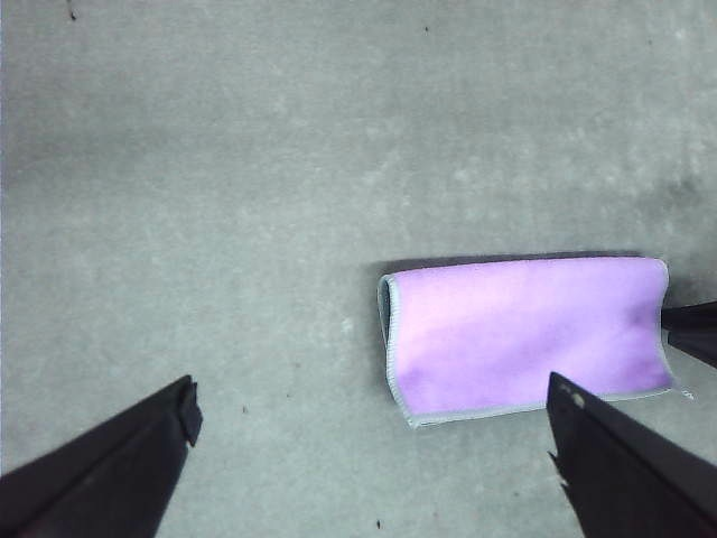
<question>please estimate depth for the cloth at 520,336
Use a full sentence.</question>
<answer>The distance from the camera to the cloth at 520,336 is 389 millimetres.</answer>
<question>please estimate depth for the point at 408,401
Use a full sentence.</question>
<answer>The distance from the camera to the point at 408,401 is 344 millimetres.</answer>
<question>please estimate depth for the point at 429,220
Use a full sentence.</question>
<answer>The distance from the camera to the point at 429,220 is 382 millimetres.</answer>
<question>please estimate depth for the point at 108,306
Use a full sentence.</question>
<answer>The distance from the camera to the point at 108,306 is 306 millimetres.</answer>
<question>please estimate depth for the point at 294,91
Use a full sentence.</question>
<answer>The distance from the camera to the point at 294,91 is 354 millimetres.</answer>
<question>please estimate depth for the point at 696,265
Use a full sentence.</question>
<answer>The distance from the camera to the point at 696,265 is 474 millimetres.</answer>
